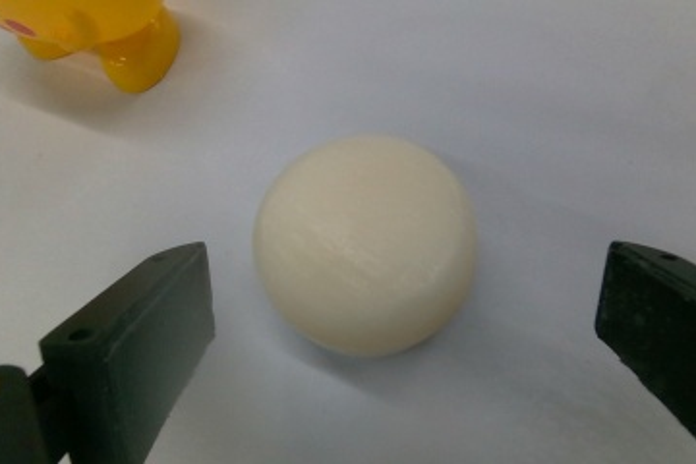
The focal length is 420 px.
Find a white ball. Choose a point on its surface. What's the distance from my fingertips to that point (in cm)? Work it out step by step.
Where the fingertips would meet: pixel (397, 256), depth ≈ 11.2 cm
White ball: pixel (366, 227), depth ≈ 11.8 cm
Ahead = object depth − fingertip depth = 11.8 − 11.2 = 0.6 cm
Right of the fingertips ≈ -0.8 cm
Down from the fingertips ≈ -0.8 cm
Distance = √(ahead² + right² + down²) = √(0.6² + (-0.8)² + (-0.8)²) = 1.3 cm
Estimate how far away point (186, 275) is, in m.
0.08
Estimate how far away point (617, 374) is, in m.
0.13
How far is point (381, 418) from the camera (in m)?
0.13
